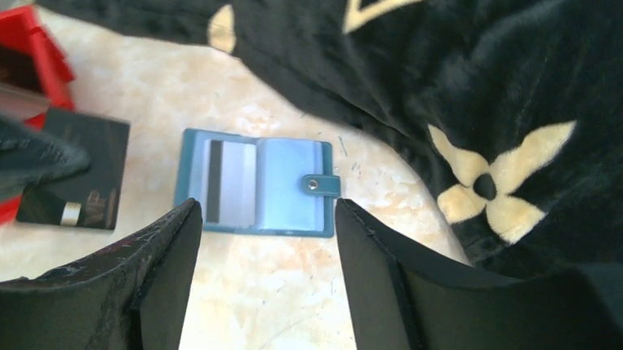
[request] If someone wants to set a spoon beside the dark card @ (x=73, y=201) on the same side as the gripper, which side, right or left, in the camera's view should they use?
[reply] Right.
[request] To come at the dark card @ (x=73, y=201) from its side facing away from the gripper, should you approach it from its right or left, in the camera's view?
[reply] Left.
